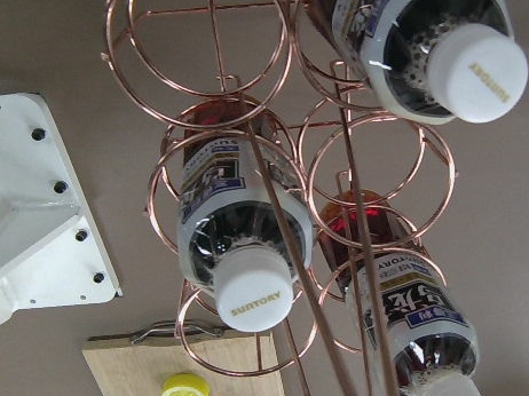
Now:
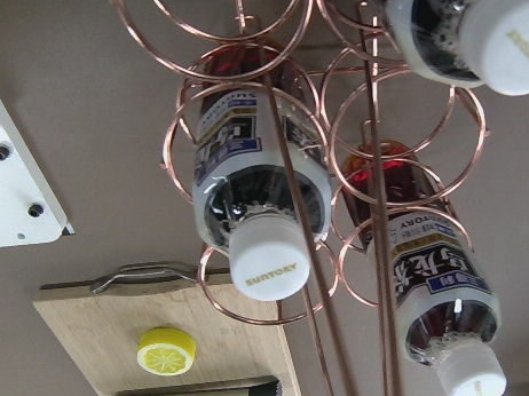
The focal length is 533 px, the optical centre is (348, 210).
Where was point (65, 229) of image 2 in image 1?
[116, 292]
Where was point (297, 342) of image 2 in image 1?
[291, 389]
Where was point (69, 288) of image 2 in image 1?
[112, 340]
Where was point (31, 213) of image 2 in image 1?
[95, 280]
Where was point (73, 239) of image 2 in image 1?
[122, 300]
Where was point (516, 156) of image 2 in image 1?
[460, 243]
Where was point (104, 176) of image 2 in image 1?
[152, 253]
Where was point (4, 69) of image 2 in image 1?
[91, 178]
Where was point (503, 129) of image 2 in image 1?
[448, 224]
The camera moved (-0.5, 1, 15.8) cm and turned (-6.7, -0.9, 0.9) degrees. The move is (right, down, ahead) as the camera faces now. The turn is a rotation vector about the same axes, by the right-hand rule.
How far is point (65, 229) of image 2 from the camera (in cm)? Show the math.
Match in image 1: (116, 292)
Lens distortion: small
Without the rotation = (116, 292) rotated by (6.7, 0.9, -0.9) degrees = (129, 232)
Disparity in x = 129 − 65 = 64 px
Pixels from centre = 129 − 348 = -219 px
Depth = (focal length × move right − pixels from centre × move ahead) ÷ disparity = (533 × (-0.5) − (-219) × 15.8) ÷ 64 = (-266.5 − (-3460.2)) ÷ 64 = 3193.7 ÷ 64 = 49.9 cm
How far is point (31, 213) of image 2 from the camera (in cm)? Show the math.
Match in image 1: (95, 280)
Lens distortion: small
Without the rotation = (95, 280) rotated by (6.7, 0.9, -0.9) degrees = (108, 221)
Disparity in x = 108 − 31 = 77 px
Pixels from centre = 108 − 348 = -240 px
Depth = (focal length × move right − pixels from centre × move ahead) ÷ disparity = (533 × (-0.5) − (-240) × 15.8) ÷ 77 = (-266.5 − (-3792)) ÷ 77 = 3525.5 ÷ 77 = 45.8 cm
